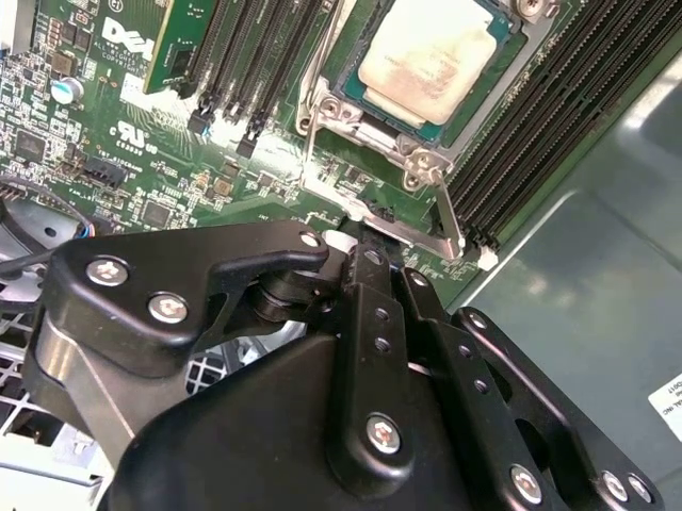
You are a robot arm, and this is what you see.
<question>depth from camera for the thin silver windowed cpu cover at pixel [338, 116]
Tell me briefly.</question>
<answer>17.5 cm or so.</answer>
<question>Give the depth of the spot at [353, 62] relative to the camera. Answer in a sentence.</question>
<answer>It's 16.6 cm away.</answer>
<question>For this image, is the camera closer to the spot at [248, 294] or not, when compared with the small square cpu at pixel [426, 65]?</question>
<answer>yes</answer>
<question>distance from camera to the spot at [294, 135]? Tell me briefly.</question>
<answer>Roughly 18.4 cm.</answer>
